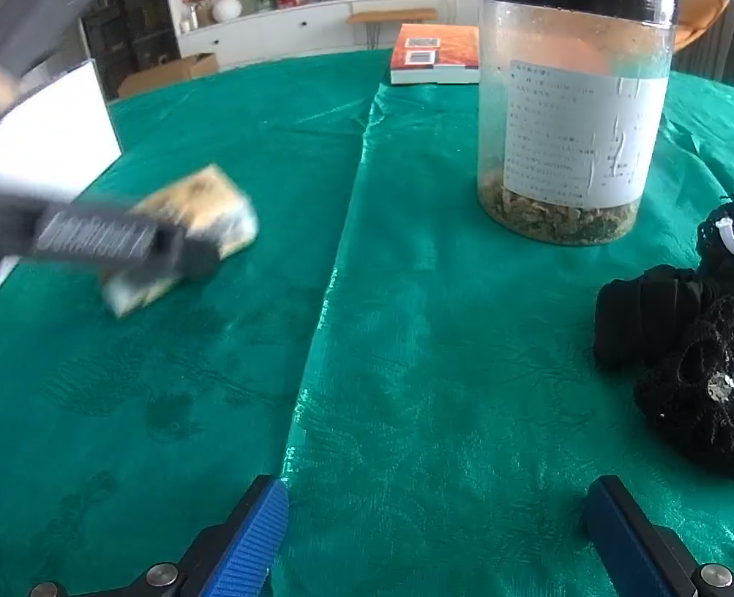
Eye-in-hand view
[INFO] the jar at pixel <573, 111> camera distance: 14 cm
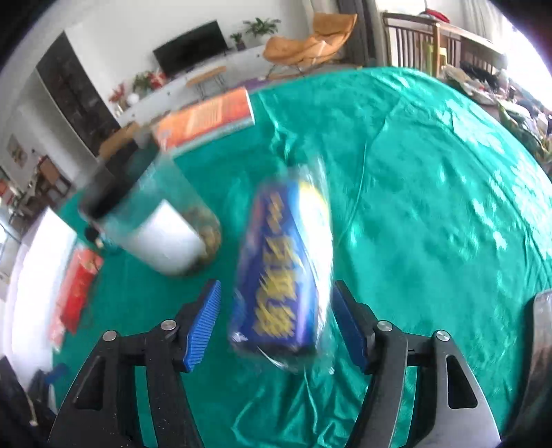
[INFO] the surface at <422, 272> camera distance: 18 cm
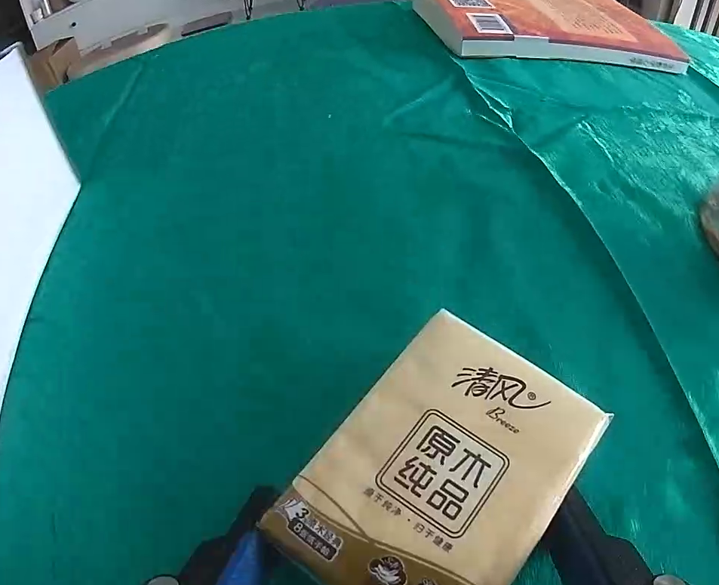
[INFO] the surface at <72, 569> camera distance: 10 cm
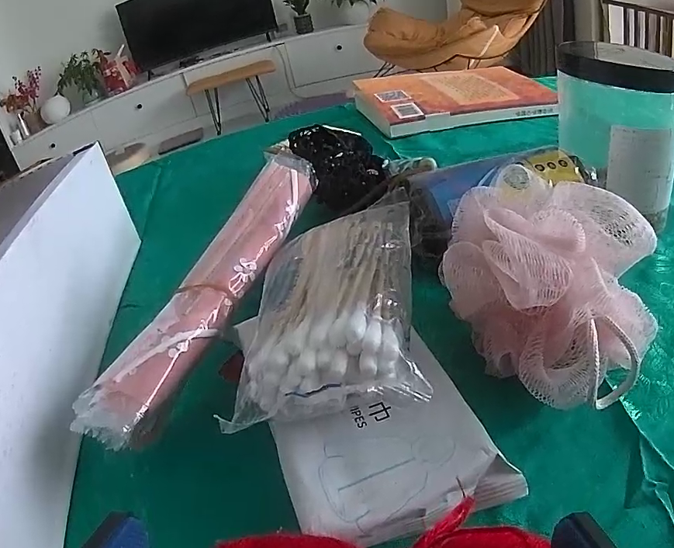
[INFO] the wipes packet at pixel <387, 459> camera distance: 15 cm
